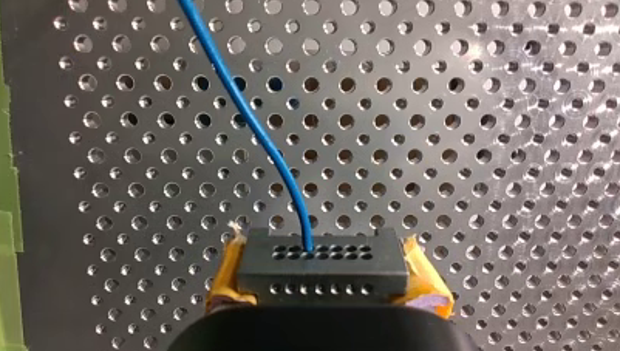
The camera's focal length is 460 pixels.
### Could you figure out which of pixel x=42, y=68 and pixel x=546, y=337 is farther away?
Pixel x=546, y=337.

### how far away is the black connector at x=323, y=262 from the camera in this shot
11.4cm.

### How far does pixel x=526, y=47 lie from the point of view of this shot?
26.4cm.

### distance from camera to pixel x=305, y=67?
25.5cm.

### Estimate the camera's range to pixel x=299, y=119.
26.2cm.

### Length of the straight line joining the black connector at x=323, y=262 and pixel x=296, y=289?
1.0cm.

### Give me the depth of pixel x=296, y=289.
11.2cm.

